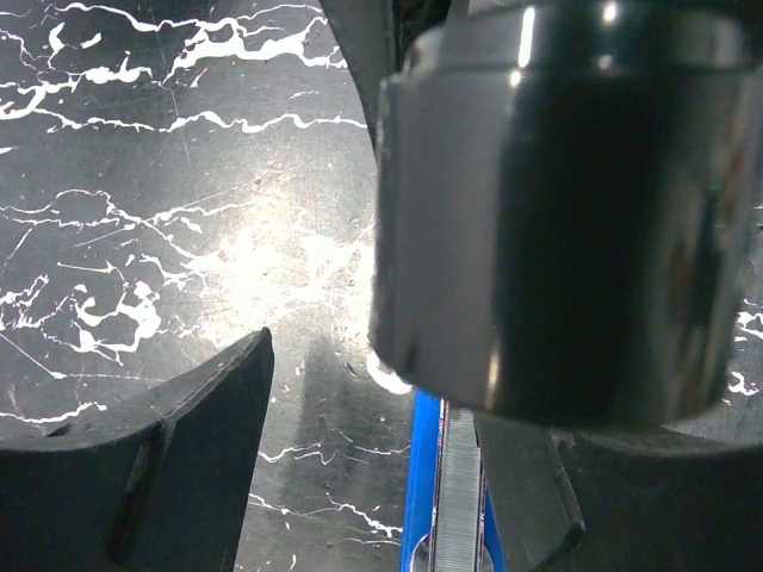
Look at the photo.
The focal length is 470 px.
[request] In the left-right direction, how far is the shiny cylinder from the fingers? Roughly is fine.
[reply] 2 cm right
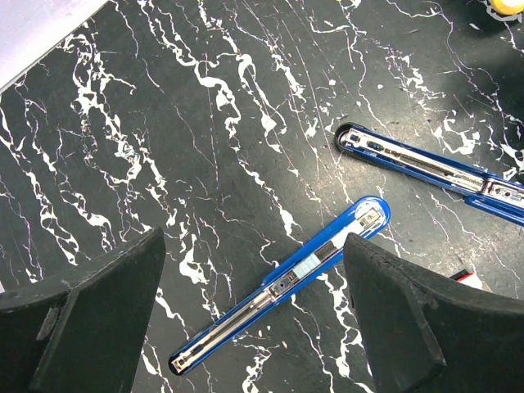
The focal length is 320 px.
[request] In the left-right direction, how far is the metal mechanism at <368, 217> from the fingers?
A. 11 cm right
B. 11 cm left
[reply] A
